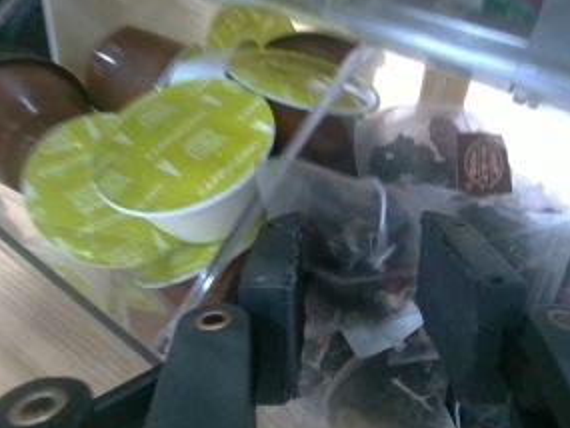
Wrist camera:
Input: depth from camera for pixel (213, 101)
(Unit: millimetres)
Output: 133 millimetres
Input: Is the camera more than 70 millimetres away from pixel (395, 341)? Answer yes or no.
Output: yes
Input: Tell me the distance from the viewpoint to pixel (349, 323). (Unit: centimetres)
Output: 10.7 centimetres
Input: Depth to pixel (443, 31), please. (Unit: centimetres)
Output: 8.9 centimetres
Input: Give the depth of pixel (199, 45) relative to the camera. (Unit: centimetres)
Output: 17.9 centimetres
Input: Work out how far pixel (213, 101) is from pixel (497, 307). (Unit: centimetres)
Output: 9.9 centimetres
